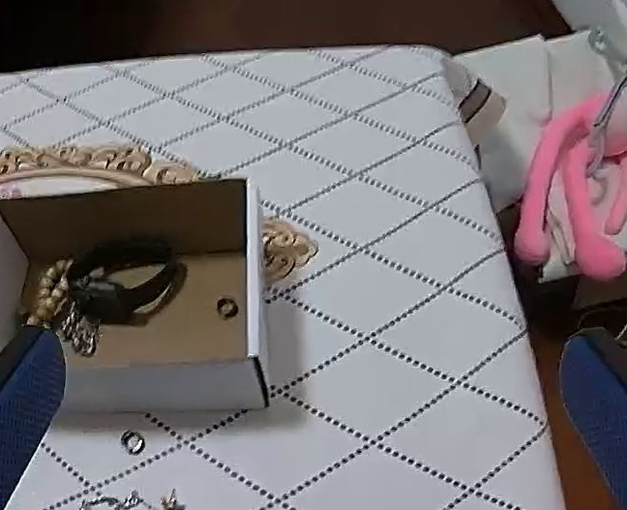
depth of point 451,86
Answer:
Roughly 54.4 centimeters.
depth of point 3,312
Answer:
Roughly 35.9 centimeters.
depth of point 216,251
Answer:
Roughly 40.7 centimeters.
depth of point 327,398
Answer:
Roughly 35.0 centimeters.
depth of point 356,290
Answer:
Roughly 39.2 centimeters.
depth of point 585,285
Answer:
Roughly 75.3 centimeters.
